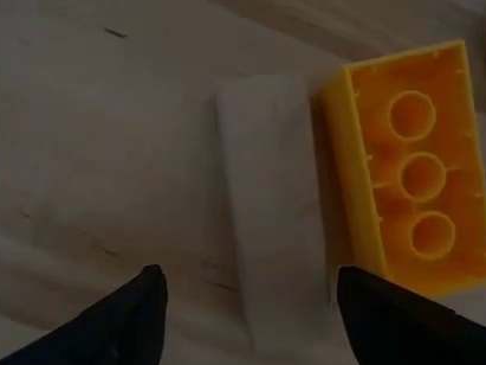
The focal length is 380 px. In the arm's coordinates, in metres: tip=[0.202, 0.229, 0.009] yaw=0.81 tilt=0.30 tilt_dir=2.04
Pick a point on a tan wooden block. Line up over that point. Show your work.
Tan wooden block: at (272, 224)
Spot straight below the gripper: (252, 277)
Offset right in the image ~ 0.007 m
Offset up in the image ~ 0.016 m
Image right, in the arm's axes = (cos(yaw), sin(yaw)) = (cos(0.81), sin(0.81)) = (0.689, 0.724)
Image up, in the arm's axes = (-sin(yaw), cos(yaw)) = (-0.724, 0.689)
Move = offset right * image right + offset up * image up = 0.007 * (0.689, 0.724) + 0.016 * (-0.724, 0.689) = (-0.007, 0.016) m
Goal = tip + move = (0.202, 0.229) + (-0.007, 0.016) = (0.195, 0.245) m
Length of the move = sqrt((-0.007)**2 + 0.016**2) = 0.017 m
Lined up before the move (within 0.02 m)? 0.017 < 0.02, so yes
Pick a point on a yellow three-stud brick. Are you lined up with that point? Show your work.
Yellow three-stud brick: at (421, 171)
Spot straight below the gripper: (252, 277)
Offset right in the image ~ 0.045 m
Offset up in the image ~ 0.031 m
Image right, in the arm's axes = (cos(yaw), sin(yaw)) = (cos(0.81), sin(0.81)) = (0.689, 0.724)
Image up, in the arm's axes = (-sin(yaw), cos(yaw)) = (-0.724, 0.689)
Move = offset right * image right + offset up * image up = 0.045 * (0.689, 0.724) + 0.031 * (-0.724, 0.689) = (0.009, 0.054) m
Goal = tip + move = (0.202, 0.229) + (0.009, 0.054) = (0.211, 0.283) m
Length of the move = sqrt(0.009**2 + 0.054**2) = 0.055 m
Lined up (within 0.02 m)? 0.055 >= 0.02, so no
